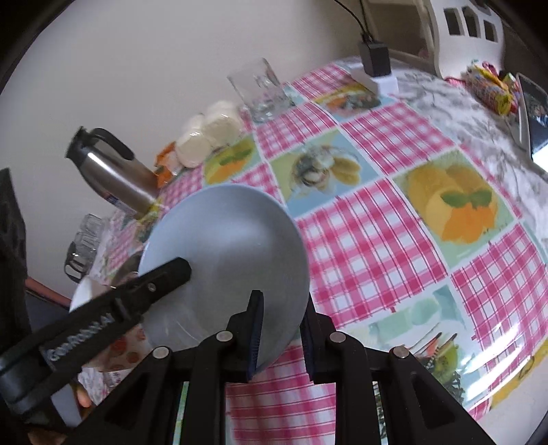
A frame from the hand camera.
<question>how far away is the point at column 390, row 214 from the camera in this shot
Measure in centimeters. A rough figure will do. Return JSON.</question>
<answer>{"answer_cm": 18}</answer>
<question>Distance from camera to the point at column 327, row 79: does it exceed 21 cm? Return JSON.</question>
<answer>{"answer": true}</answer>
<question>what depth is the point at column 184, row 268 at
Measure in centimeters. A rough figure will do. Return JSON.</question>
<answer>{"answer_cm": 14}</answer>
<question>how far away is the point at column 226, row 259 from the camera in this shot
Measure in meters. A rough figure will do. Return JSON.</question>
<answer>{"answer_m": 0.14}</answer>
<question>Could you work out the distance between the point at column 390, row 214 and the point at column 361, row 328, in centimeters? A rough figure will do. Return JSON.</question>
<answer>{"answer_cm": 11}</answer>
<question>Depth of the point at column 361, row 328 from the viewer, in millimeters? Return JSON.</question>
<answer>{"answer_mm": 155}</answer>
